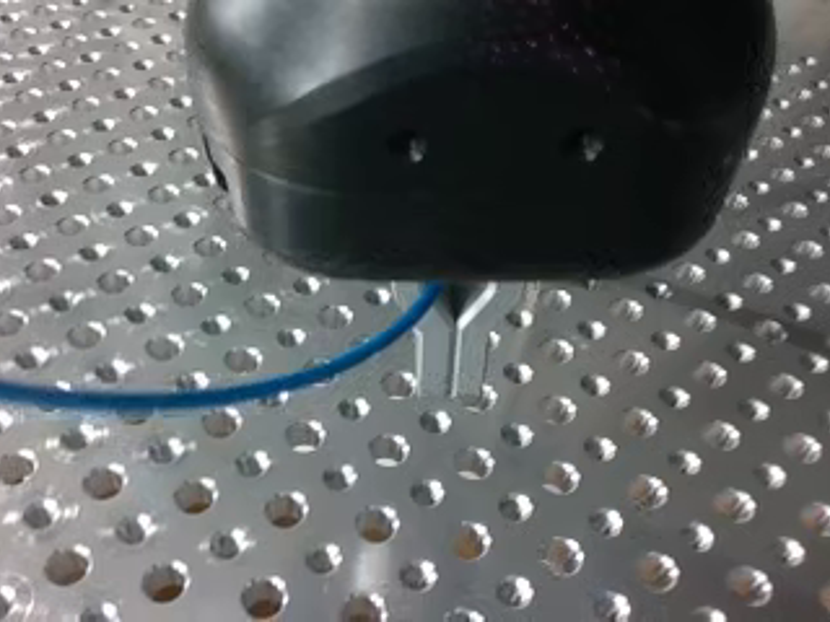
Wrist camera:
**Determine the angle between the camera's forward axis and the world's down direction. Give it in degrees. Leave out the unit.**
45

